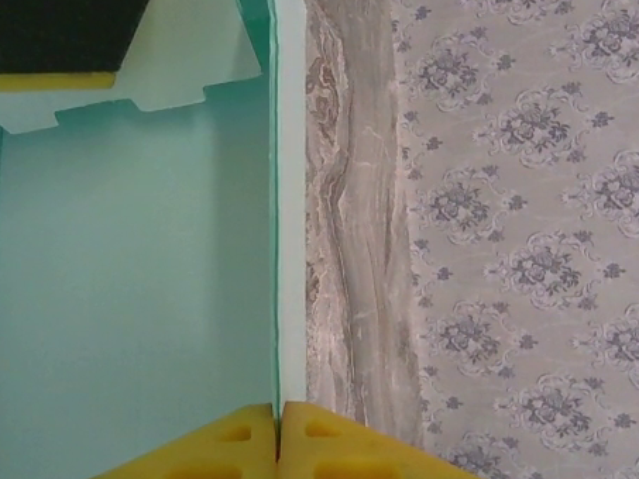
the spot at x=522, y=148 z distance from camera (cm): 46.2
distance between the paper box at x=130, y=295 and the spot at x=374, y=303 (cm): 27.0
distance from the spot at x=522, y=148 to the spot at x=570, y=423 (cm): 22.5
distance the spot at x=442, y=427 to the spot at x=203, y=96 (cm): 44.2
